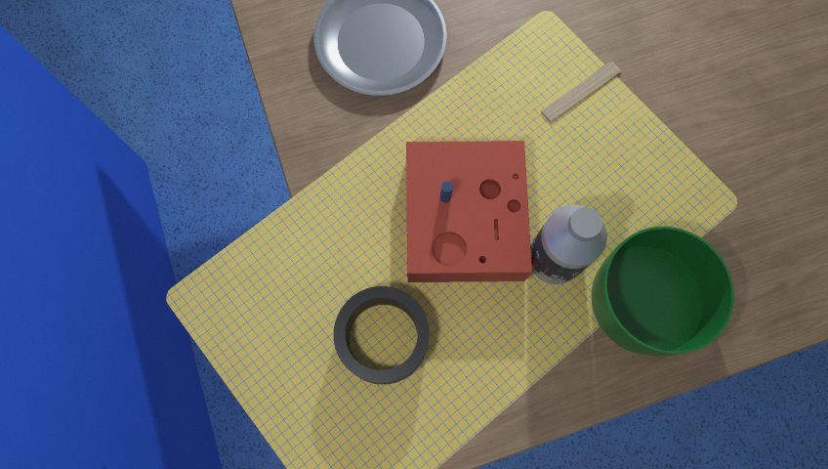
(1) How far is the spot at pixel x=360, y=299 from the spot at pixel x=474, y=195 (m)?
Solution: 0.168 m
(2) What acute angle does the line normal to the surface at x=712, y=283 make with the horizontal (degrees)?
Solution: 3°
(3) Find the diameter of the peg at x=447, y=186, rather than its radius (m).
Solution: 0.012 m
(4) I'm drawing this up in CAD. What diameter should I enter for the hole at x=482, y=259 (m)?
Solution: 0.008 m
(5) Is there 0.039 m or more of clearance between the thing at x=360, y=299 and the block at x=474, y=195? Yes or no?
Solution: no
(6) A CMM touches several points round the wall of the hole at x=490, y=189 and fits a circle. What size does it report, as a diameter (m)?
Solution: 0.024 m
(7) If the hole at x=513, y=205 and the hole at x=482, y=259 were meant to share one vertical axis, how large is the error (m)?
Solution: 0.070 m
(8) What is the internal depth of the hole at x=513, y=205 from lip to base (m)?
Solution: 0.008 m
